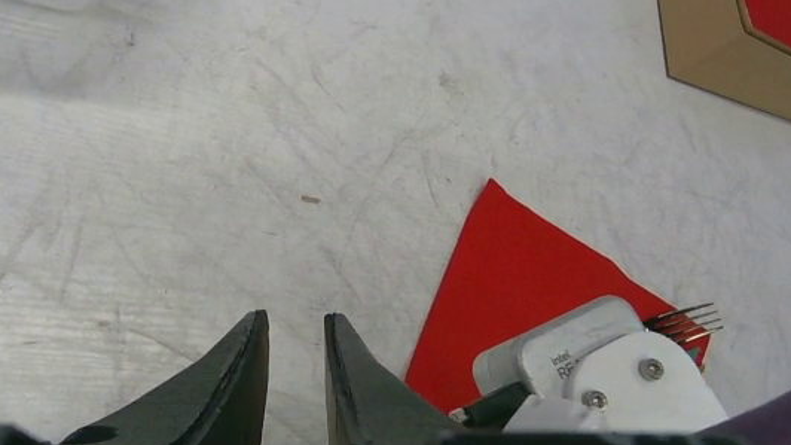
the dark fork offset left or right of the jaws	25.1 cm to the right
the dark fork approach-axis distance ahead of gripper	13.4 cm
